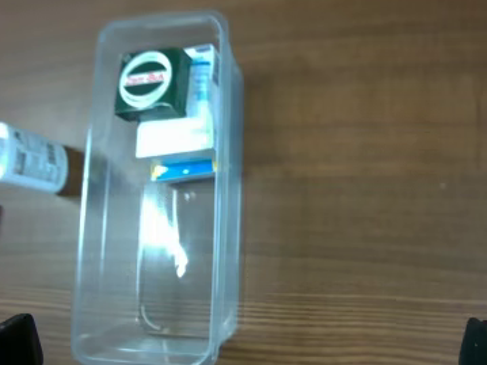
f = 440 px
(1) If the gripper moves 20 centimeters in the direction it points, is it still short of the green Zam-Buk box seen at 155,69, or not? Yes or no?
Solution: yes
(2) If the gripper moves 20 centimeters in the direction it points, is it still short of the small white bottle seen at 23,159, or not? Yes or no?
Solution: yes
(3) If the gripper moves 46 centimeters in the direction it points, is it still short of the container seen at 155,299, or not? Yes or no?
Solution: no
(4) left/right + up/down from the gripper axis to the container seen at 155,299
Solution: left by 12 centimeters; down by 24 centimeters
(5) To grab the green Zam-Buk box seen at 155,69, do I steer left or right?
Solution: left
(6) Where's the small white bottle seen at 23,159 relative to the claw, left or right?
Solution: left
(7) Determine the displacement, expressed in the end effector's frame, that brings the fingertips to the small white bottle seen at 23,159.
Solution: left by 25 centimeters; down by 10 centimeters; forward by 34 centimeters
